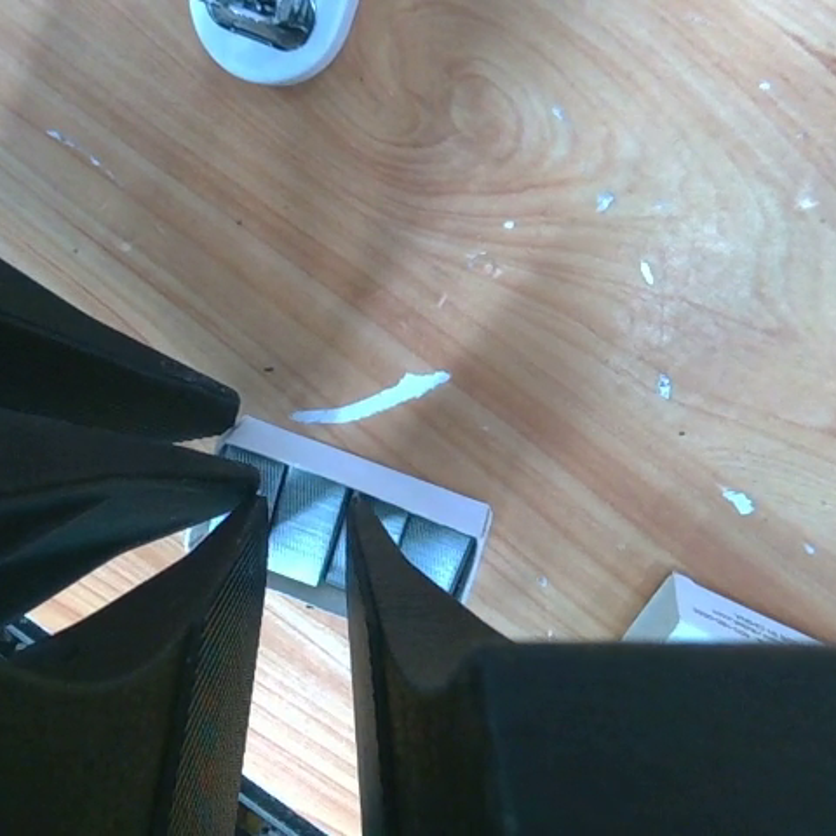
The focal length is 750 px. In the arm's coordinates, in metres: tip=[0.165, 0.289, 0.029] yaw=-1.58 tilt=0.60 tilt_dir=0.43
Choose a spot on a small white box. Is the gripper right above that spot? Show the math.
Small white box: pixel (687, 613)
Spot straight below the gripper: (310, 504)
Error right in the picture ~ 0.072 m
Error up in the picture ~ -0.011 m
Picture right, in the arm's axes = (cos(yaw), sin(yaw)) = (cos(-1.58), sin(-1.58)) = (-0.009, -1.000)
Picture up, in the arm's axes = (-sin(yaw), cos(yaw)) = (1.000, -0.009)
Move = error right * picture right + error up * picture up = 0.072 * (-0.009, -1.000) + (-0.011) * (1.000, -0.009) = (-0.012, -0.072) m
Goal = tip + move = (0.165, 0.289) + (-0.012, -0.072) = (0.153, 0.217) m
Length of the move = sqrt((-0.012)**2 + (-0.072)**2) = 0.073 m
Lined up (within 0.02 m)? 0.073 >= 0.02, so no
